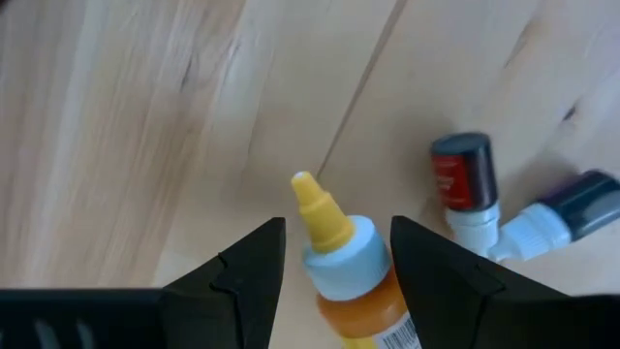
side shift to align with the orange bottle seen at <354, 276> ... right: 3 mm
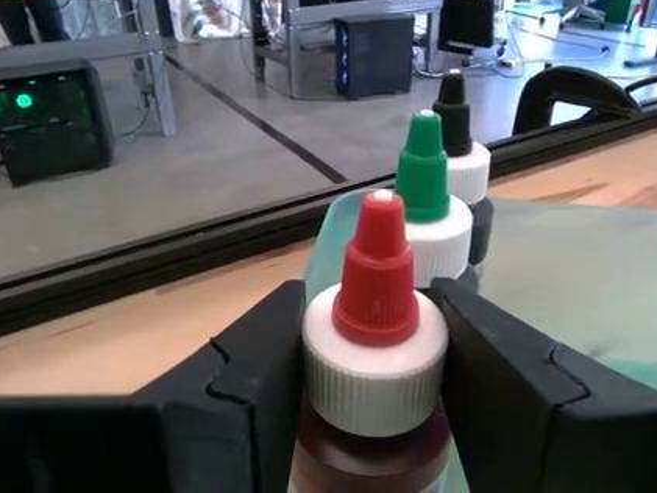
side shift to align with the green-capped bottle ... right: 14 mm
